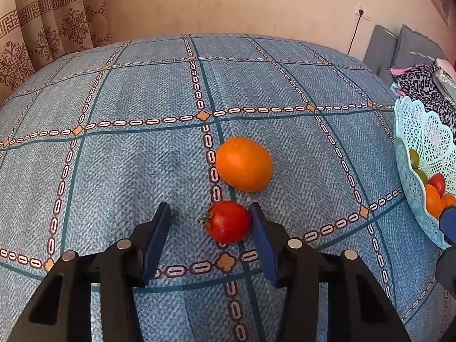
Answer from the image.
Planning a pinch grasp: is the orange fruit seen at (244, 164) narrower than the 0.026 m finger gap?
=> no
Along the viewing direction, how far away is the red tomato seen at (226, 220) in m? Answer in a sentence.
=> From where the picture was taken, the red tomato seen at (226, 220) is about 0.106 m away.
